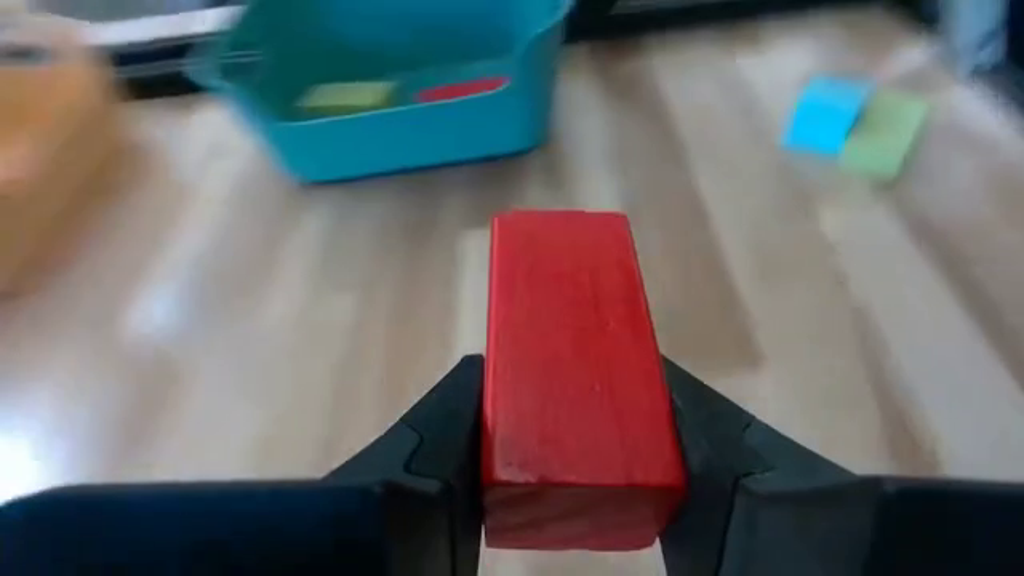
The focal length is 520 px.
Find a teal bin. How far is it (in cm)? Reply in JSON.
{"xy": [460, 55], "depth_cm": 39.0}
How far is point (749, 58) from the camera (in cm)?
36.2
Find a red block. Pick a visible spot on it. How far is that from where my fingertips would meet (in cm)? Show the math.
Where the fingertips would meet: pixel (563, 383), depth ≈ 11.0 cm
Red block: pixel (584, 477), depth ≈ 7.5 cm
Ahead = object depth - fingertip depth = 7.5 - 11.0 = -3.5 cm
Right of the fingertips ≈ 0.0 cm
Down from the fingertips ≈ 0.8 cm
Distance = √(ahead² + right² + down²) = √((-3.5)² + 0.0² + 0.8²) = 3.6 cm
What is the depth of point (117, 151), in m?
0.372
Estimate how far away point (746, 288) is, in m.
0.239
